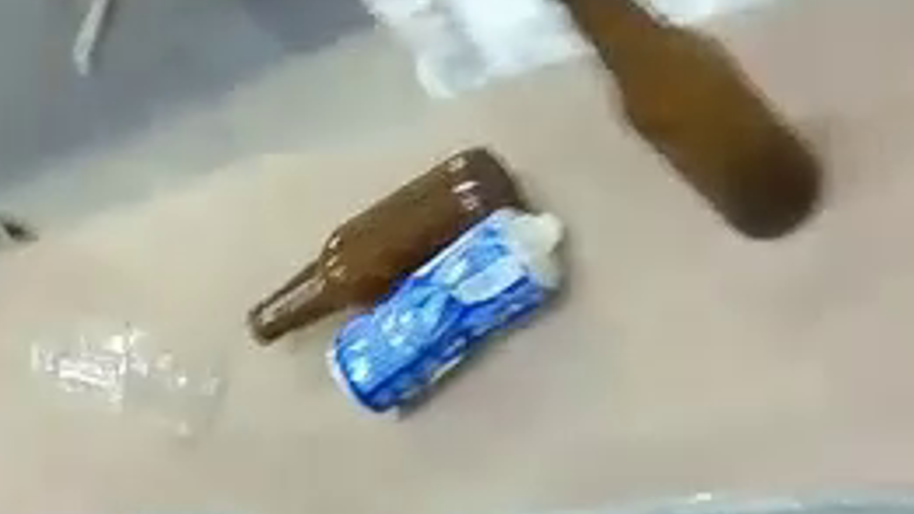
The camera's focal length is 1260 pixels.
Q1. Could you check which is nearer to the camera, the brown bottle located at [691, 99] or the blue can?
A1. The brown bottle

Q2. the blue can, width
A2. 0.052 meters

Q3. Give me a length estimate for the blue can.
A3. 0.145 meters

